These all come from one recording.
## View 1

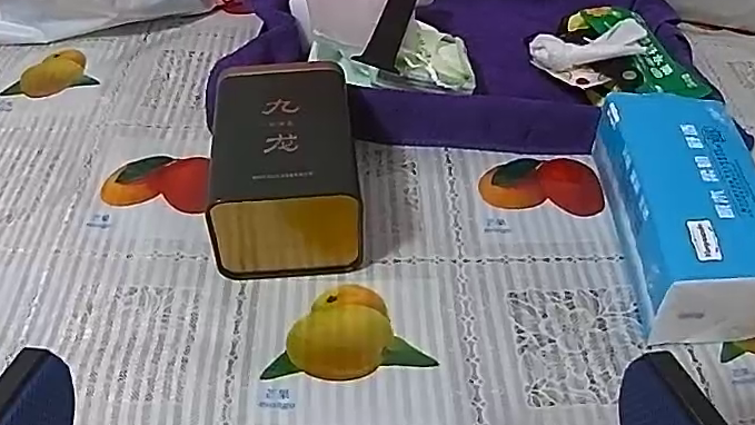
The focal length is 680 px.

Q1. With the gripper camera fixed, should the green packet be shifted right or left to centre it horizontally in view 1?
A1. Left.

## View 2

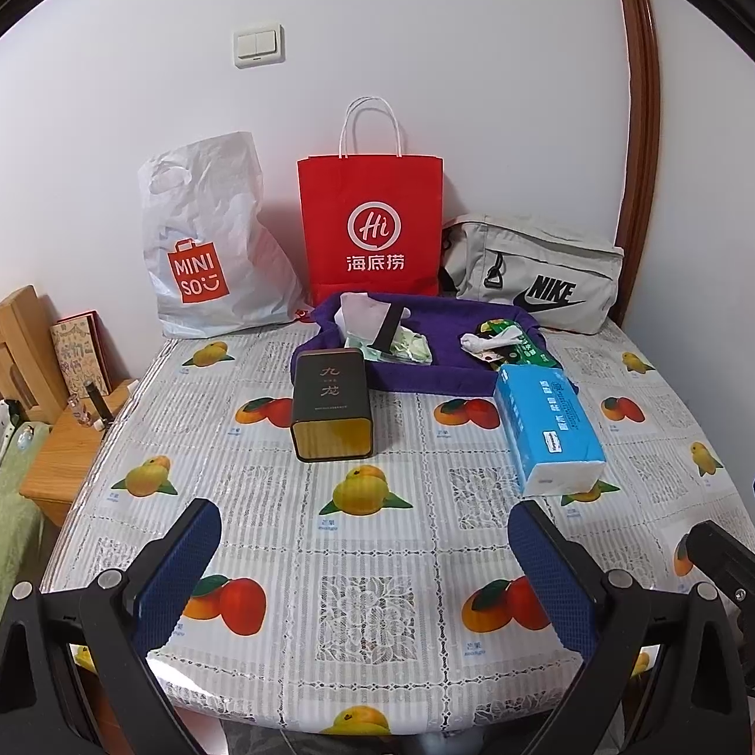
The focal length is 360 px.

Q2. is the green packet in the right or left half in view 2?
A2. Right.

